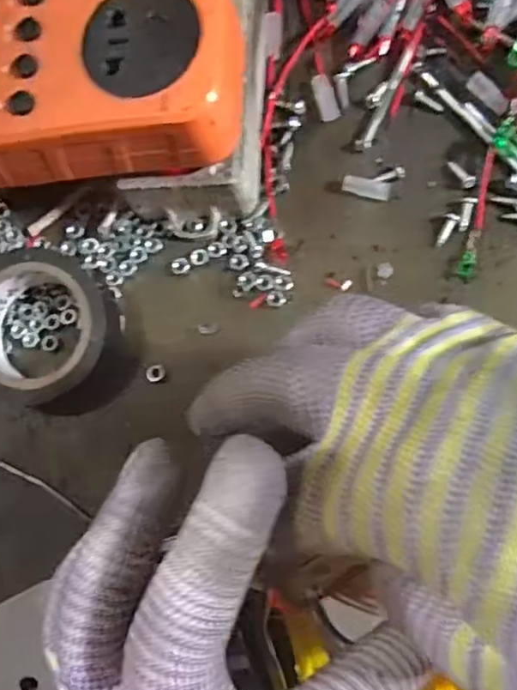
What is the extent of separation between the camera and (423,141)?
0.264 meters

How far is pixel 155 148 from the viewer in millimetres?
220

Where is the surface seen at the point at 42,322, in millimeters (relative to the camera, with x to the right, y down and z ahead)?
(-93, -9, 267)

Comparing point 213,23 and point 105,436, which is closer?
point 213,23

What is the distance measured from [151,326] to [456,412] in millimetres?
165

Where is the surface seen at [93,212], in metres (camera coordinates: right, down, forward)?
(-0.072, -0.057, 0.275)

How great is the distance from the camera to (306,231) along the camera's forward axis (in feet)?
0.856

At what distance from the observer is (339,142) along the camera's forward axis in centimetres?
26.6

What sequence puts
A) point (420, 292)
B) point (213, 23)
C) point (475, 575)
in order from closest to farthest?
point (475, 575) → point (213, 23) → point (420, 292)

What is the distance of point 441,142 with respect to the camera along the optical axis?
0.262 metres

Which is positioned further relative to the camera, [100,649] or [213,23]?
[213,23]

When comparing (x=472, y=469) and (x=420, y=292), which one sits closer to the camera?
(x=472, y=469)

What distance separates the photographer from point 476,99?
0.260 metres

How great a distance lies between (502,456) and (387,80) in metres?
0.202

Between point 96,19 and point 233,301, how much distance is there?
0.108 metres

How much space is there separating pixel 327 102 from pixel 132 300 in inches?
4.68

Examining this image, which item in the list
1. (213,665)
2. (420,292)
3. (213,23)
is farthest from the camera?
(420,292)

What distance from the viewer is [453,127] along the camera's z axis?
0.262 m

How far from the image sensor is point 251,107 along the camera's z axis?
0.839ft

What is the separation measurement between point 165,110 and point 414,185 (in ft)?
0.364

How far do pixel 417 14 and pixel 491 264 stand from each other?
0.360 feet

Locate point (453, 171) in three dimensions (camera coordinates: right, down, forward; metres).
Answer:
(0.081, -0.071, 0.258)

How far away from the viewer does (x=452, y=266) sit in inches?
9.83
